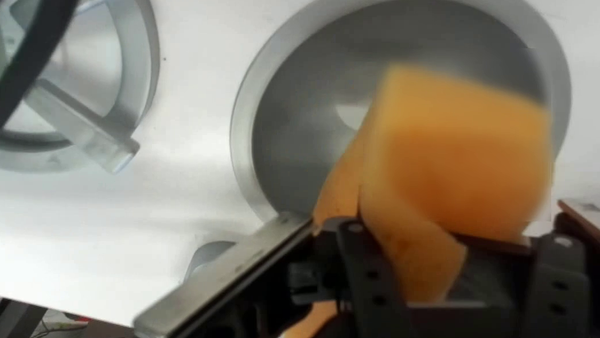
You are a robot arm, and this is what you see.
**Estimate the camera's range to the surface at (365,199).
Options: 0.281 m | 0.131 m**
0.131 m

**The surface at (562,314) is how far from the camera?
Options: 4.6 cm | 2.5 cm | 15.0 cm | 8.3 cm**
8.3 cm

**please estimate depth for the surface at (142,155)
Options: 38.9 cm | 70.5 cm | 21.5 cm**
21.5 cm

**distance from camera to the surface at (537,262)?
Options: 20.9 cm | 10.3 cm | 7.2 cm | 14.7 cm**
10.3 cm

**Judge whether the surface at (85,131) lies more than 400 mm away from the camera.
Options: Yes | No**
No

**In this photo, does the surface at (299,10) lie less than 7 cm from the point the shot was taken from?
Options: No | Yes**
No

